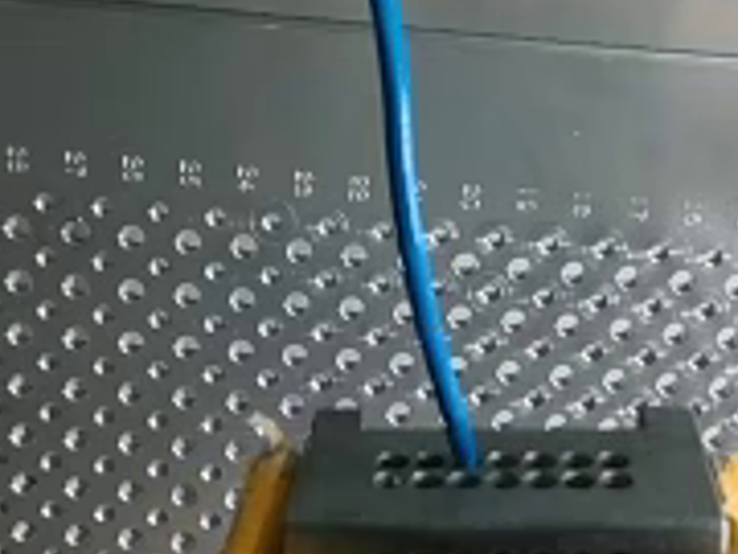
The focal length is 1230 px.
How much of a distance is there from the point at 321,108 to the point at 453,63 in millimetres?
48

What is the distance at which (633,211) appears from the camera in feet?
1.43

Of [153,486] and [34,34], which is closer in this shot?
[34,34]

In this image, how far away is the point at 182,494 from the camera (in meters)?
0.48

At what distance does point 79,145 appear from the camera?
446 millimetres

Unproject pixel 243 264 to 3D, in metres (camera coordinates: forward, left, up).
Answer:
(0.453, 0.045, 0.004)

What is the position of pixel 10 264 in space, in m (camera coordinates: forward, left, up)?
(0.460, 0.128, 0.004)

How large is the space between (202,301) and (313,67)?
0.311ft

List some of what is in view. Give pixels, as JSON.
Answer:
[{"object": "cable", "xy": [399, 108]}]

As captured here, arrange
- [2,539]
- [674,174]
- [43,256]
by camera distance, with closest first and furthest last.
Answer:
[674,174] < [43,256] < [2,539]

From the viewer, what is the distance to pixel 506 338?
1.483 ft

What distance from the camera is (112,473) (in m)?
0.48

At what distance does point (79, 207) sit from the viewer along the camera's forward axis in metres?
0.45

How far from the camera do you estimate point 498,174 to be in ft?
1.43

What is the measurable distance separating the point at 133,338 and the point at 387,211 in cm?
10.7

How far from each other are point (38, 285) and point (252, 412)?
0.293 feet

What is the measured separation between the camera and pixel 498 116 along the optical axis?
0.43 metres
